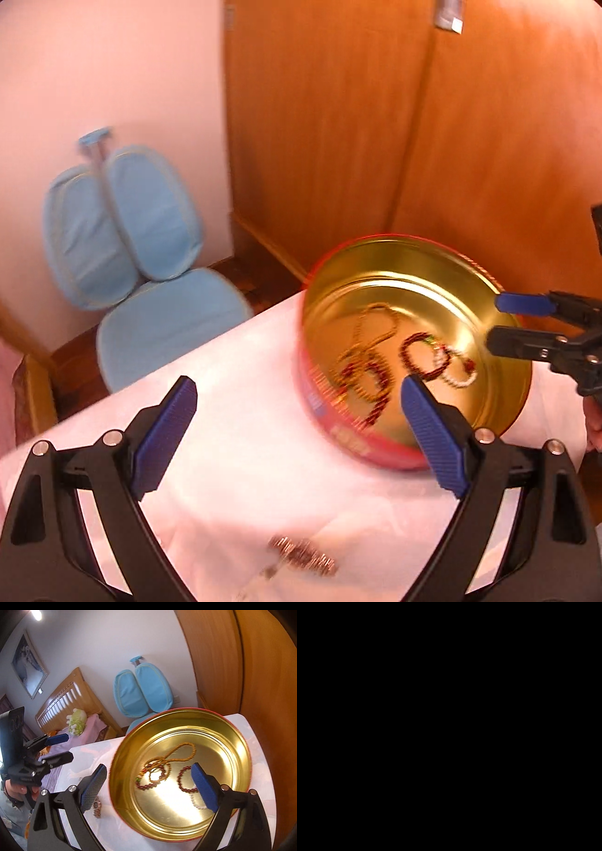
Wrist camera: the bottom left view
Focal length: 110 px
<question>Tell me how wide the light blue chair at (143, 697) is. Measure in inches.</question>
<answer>8 inches wide.</answer>
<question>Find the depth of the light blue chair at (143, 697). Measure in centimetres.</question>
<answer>Somewhere near 84 centimetres.</answer>
